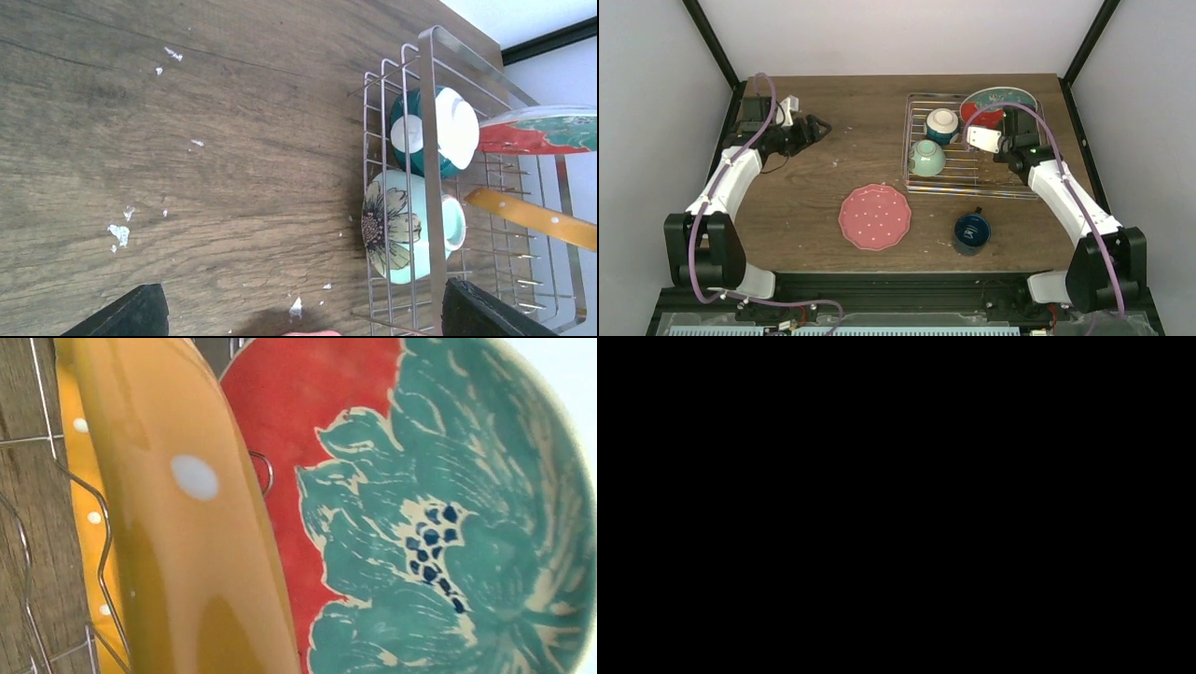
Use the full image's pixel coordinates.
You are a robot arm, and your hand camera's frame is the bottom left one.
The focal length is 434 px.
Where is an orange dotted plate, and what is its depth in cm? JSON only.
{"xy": [198, 580], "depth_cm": 6.1}
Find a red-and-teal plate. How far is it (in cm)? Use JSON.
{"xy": [442, 524], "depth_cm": 18.0}
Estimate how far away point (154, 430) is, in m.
0.062
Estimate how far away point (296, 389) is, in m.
0.204
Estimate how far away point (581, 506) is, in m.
0.130
